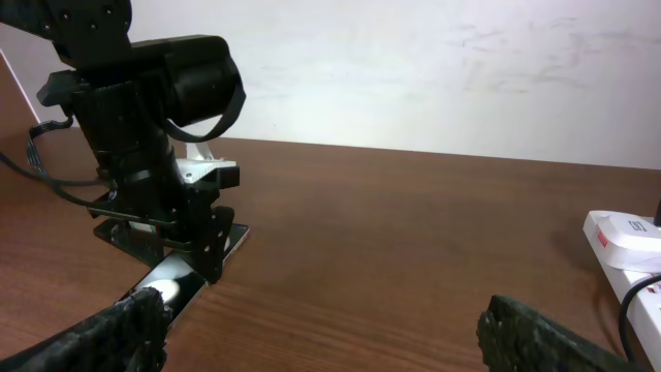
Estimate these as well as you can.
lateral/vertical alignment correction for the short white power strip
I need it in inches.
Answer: right by 9.8 in and down by 5.1 in
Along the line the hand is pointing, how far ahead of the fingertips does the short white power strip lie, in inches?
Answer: 5.0 in
